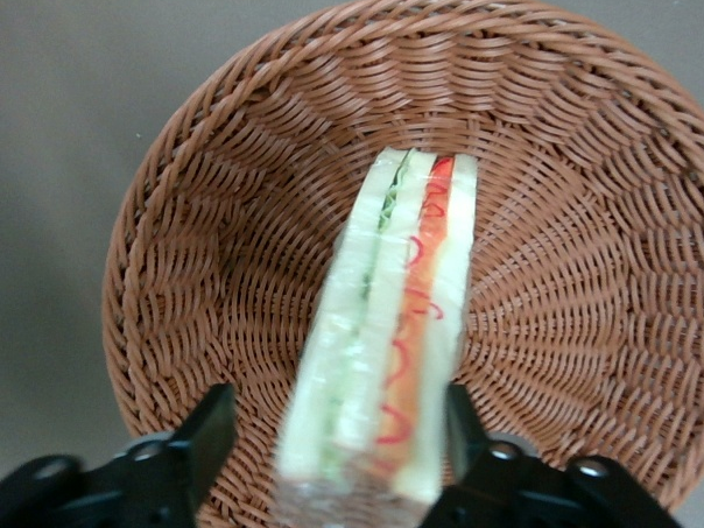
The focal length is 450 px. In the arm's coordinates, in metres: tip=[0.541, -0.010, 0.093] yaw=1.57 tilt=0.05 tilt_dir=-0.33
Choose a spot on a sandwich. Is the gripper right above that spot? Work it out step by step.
Sandwich: at (391, 342)
Spot straight below the gripper: (342, 399)
Gap right in the picture: about 0.017 m
Gap up in the picture: about 0.024 m
Picture right, in the arm's axes = (cos(yaw), sin(yaw)) = (cos(1.57), sin(1.57)) = (0.001, 1.000)
Picture up, in the arm's axes = (-sin(yaw), cos(yaw)) = (-1.000, 0.001)
Move = gap right * picture right + gap up * picture up = 0.017 * (0.001, 1.000) + 0.024 * (-1.000, 0.001) = (-0.024, 0.017) m
Goal = tip + move = (0.541, -0.010) + (-0.024, 0.017) = (0.517, 0.007) m
Distance to move = sqrt((-0.024)^2 + 0.017^2) = 0.029 m
Lined up (within 0.02 m)? 0.029 >= 0.02, so no
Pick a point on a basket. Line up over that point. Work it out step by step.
Basket: at (176, 261)
Spot straight below the gripper: (342, 399)
Gap right in the picture: about -0.082 m
Gap up in the picture: about 0.038 m
Picture right, in the arm's axes = (cos(yaw), sin(yaw)) = (cos(1.57), sin(1.57)) = (0.001, 1.000)
Picture up, in the arm's axes = (-sin(yaw), cos(yaw)) = (-1.000, 0.001)
Move = gap right * picture right + gap up * picture up = -0.082 * (0.001, 1.000) + 0.038 * (-1.000, 0.001) = (-0.038, -0.082) m
Goal = tip + move = (0.541, -0.010) + (-0.038, -0.082) = (0.503, -0.092) m
Distance to move = sqrt((-0.038)^2 + (-0.082)^2) = 0.090 m
Lined up before moving (within 0.02 m)? 0.090 >= 0.02, so no
